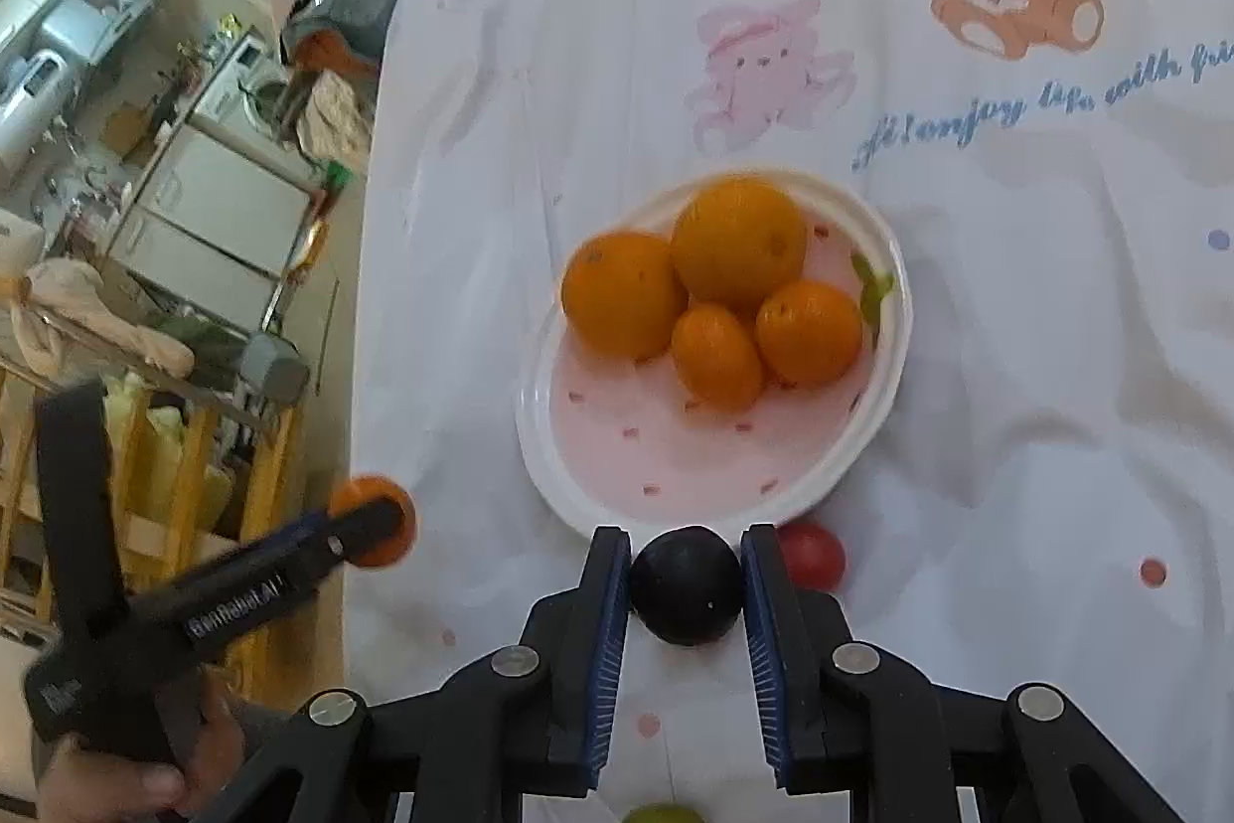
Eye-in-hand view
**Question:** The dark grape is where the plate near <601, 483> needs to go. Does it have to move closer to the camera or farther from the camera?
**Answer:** closer

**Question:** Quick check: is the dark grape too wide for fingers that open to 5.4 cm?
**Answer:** no

